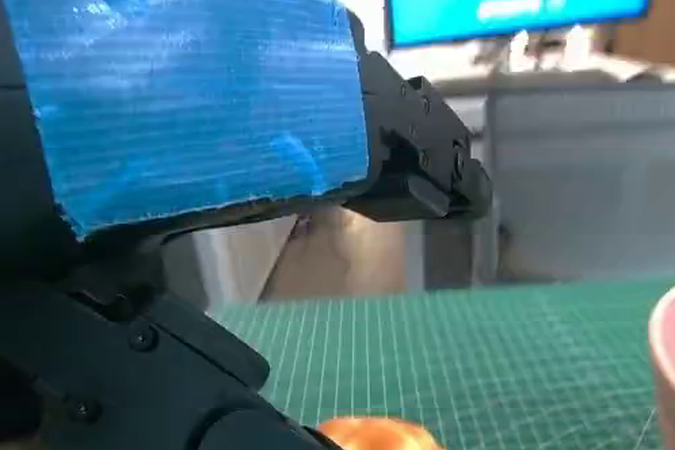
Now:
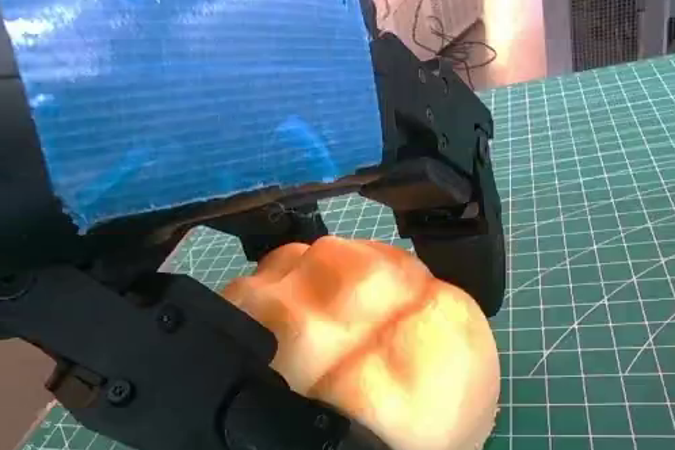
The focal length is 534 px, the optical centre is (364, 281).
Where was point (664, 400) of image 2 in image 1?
out of view
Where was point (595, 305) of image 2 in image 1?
out of view
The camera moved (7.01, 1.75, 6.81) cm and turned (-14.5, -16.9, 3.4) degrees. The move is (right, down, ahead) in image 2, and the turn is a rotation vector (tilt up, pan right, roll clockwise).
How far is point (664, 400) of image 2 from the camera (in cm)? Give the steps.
Match in image 1: out of view, so can't triangulate
Depth ≈ 13.1 cm
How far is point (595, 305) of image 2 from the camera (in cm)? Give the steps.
Match in image 1: out of view, so can't triangulate
Depth ≈ 16.2 cm
